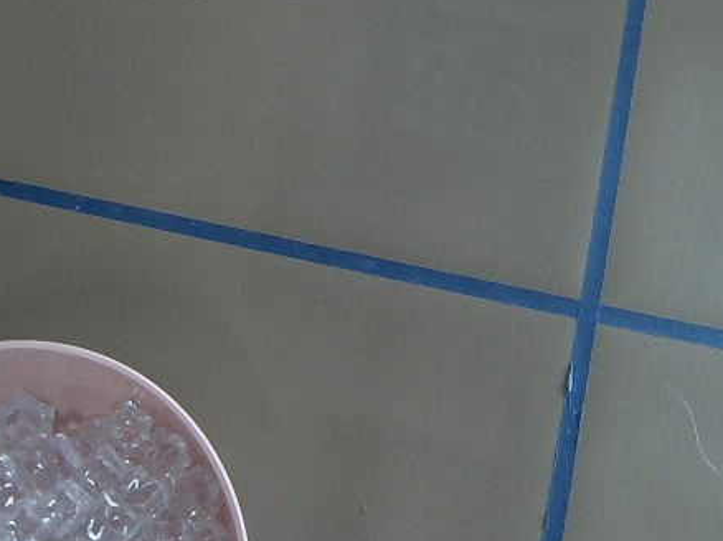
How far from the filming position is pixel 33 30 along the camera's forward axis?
45.0cm

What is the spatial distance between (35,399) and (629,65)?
14.50 inches

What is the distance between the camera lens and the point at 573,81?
17.31 inches

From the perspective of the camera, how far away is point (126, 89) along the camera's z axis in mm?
442

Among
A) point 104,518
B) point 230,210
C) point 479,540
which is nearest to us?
point 104,518

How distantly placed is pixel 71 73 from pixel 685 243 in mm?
364

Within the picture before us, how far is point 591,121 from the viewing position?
0.435 m

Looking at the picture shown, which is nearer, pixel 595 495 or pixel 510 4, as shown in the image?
pixel 595 495

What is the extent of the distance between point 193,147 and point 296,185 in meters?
0.064

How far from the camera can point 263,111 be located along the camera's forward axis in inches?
17.25

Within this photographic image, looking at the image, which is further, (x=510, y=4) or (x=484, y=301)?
(x=510, y=4)

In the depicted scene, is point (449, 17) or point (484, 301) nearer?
point (484, 301)

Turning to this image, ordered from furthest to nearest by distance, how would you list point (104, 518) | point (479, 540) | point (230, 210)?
point (230, 210), point (479, 540), point (104, 518)

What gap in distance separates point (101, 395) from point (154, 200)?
0.120 m

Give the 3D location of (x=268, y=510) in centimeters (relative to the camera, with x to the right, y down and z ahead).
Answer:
(-4.8, 12.3, 39.6)

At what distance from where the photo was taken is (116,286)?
0.419 metres

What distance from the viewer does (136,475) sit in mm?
361

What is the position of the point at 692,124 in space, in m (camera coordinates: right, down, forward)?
(0.186, -0.082, 0.434)

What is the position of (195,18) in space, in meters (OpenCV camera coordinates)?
(-0.100, -0.151, 0.450)

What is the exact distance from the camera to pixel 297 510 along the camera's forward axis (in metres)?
0.396

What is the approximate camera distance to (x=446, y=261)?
0.421 metres

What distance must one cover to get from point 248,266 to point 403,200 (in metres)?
0.094

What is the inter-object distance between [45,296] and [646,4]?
38.4cm
